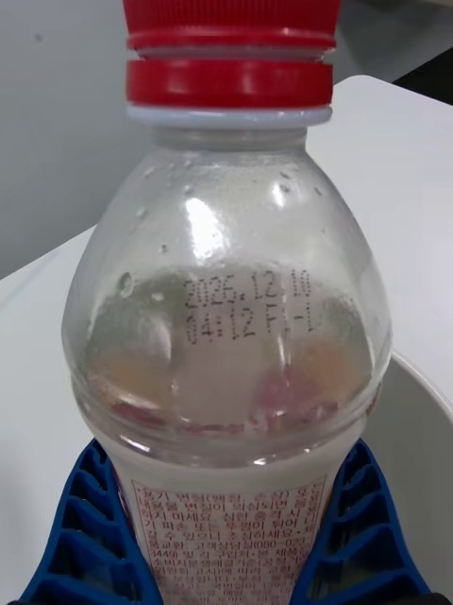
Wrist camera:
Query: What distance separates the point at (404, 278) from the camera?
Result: 52.3 centimeters
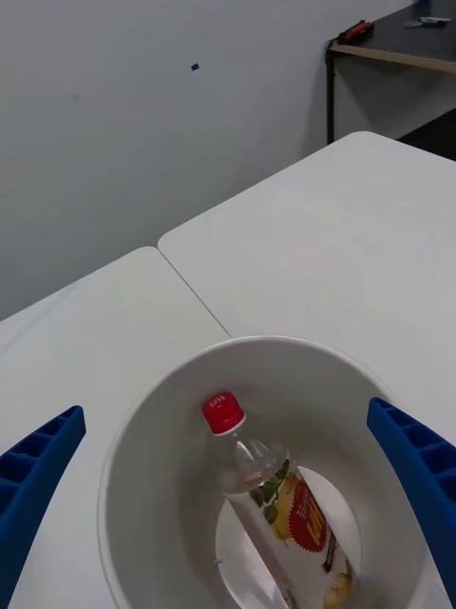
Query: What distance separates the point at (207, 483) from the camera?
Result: 37.8 centimeters
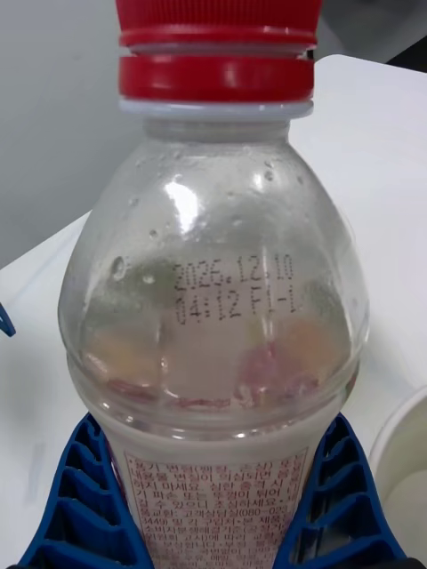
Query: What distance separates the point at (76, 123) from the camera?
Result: 150.3 centimeters
